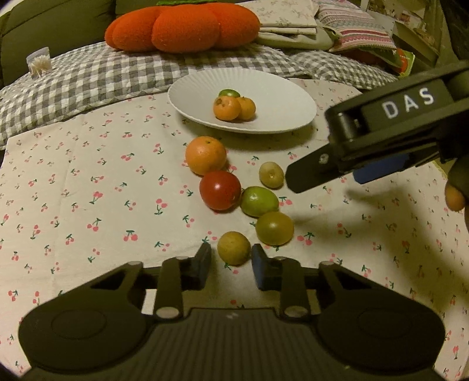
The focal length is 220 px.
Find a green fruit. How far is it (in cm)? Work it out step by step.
Pixel: (258, 200)
Edge pixels: (240, 201), (278, 201)
Span in the image = 278 - 240 = 38 px
Physical span ≈ 3.4 cm
Distance from the camera = focal length * physical span / span in the image = 220 * 3.4 / 38 = 19.7 cm
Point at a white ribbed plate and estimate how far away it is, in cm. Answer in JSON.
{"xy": [285, 107], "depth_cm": 31.3}
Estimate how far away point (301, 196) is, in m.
0.223
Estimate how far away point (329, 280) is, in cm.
7.7
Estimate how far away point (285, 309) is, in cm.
6.3
